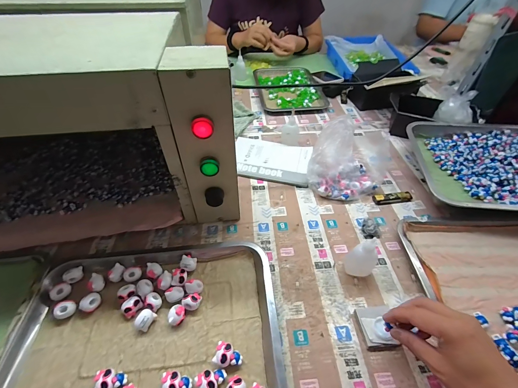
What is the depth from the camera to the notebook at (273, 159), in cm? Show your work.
Edge pixels: (235, 156), (308, 166)
Physical size parallel to the image plane ≈ 17.6 cm
Apparent size = √((308 - 235)² + (166 - 156)²) = 74 px
Focal length ≈ 250 px
Distance from the camera = focal length × physical size / apparent size = 250 × 17.6 / 74 = 59.5 cm
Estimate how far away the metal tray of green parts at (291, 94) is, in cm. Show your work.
Edge pixels: (258, 92), (321, 88)
Physical size parallel to the image plane ≈ 21.7 cm
Apparent size = √((321 - 258)² + (92 - 88)²) = 63 px
Distance from the camera = focal length × physical size / apparent size = 250 × 21.7 / 63 = 86.1 cm
